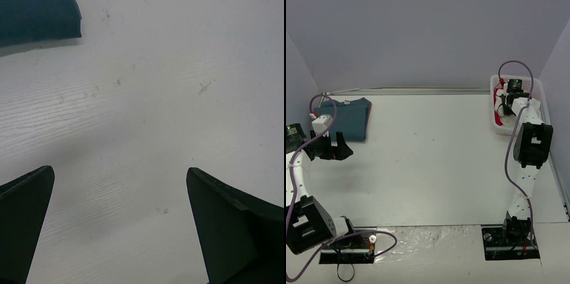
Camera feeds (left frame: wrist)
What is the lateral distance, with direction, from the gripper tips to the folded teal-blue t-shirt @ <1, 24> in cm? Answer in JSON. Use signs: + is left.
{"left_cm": 12}

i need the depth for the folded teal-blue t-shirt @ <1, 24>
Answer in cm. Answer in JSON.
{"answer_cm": 22}

